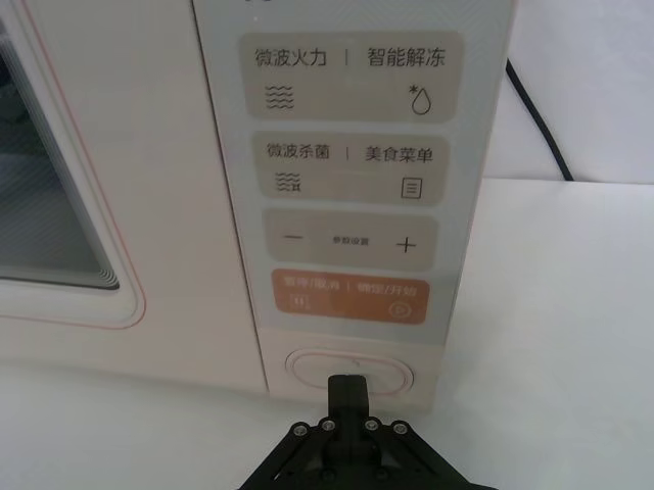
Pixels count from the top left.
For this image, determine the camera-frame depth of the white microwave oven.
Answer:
around 13.1 cm
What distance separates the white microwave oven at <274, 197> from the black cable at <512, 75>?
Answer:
around 32.6 cm
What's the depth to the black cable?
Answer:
around 36.0 cm
